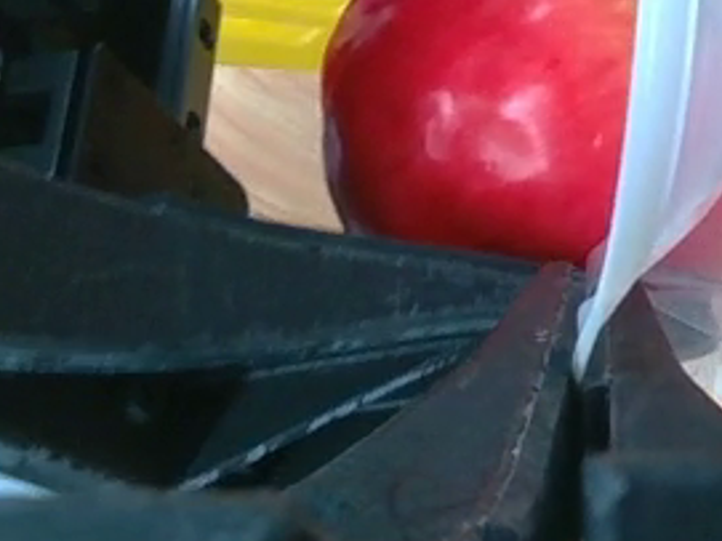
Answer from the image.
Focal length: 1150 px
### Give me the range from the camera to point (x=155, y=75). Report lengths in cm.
20.4 cm

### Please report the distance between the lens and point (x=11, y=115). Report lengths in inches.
6.8 in

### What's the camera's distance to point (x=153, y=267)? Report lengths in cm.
13.3 cm

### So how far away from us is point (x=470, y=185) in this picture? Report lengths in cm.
15.9 cm

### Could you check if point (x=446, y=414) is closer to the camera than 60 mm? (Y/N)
N

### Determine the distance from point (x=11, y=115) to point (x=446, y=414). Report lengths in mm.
98 mm

